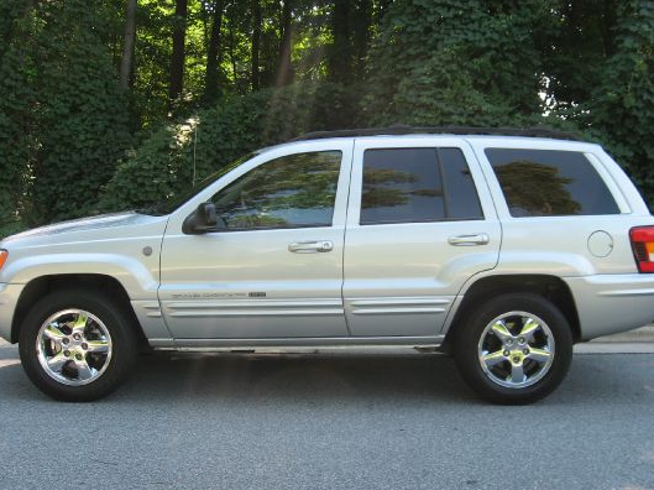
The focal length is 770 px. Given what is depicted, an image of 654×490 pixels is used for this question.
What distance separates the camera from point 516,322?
555 centimetres

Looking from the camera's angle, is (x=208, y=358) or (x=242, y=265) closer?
(x=242, y=265)

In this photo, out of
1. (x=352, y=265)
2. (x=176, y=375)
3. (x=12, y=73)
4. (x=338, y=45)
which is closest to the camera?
(x=352, y=265)

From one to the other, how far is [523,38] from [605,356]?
806 cm

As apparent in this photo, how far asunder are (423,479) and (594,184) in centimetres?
272

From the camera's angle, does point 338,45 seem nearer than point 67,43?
No

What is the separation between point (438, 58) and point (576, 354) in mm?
7090

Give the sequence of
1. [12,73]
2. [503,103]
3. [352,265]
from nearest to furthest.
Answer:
[352,265], [503,103], [12,73]

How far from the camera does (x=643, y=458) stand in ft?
14.8

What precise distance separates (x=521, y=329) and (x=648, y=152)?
28.4ft

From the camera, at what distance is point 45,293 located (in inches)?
227

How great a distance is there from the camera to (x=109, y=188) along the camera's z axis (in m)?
14.0

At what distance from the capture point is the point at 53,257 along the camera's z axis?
5.51 meters

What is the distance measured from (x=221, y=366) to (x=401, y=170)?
2401 millimetres

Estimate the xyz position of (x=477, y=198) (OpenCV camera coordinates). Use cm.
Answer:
(110, -34, 562)

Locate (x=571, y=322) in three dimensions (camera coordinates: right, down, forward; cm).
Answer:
(182, 57, 573)

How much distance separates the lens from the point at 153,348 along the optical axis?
5.68 meters

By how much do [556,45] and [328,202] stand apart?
13.0 m

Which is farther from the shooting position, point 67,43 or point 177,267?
point 67,43

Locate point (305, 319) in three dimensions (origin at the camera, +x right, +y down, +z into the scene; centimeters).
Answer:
(-15, 53, 551)

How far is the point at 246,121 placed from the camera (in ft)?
49.6

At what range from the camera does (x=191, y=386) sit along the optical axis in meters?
6.10

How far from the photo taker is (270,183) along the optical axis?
5.68 m
